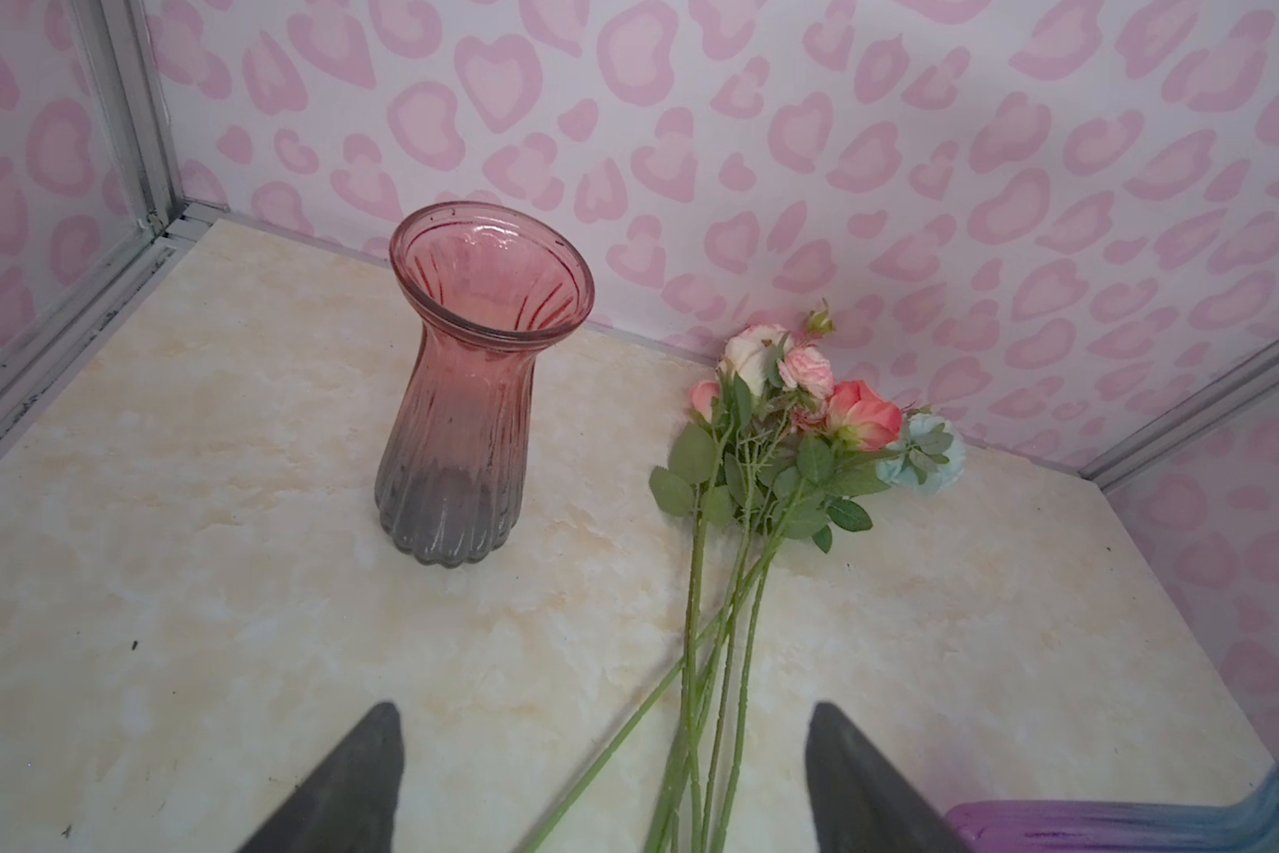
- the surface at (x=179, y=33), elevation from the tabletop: 13 cm
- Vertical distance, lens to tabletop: 38 cm
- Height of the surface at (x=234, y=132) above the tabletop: 6 cm
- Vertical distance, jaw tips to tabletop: 28 cm
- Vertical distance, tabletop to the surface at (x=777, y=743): 0 cm
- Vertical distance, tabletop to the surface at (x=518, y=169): 12 cm
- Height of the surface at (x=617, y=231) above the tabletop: 9 cm
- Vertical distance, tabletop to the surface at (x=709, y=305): 5 cm
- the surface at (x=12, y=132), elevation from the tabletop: 8 cm
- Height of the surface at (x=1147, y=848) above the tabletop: 14 cm
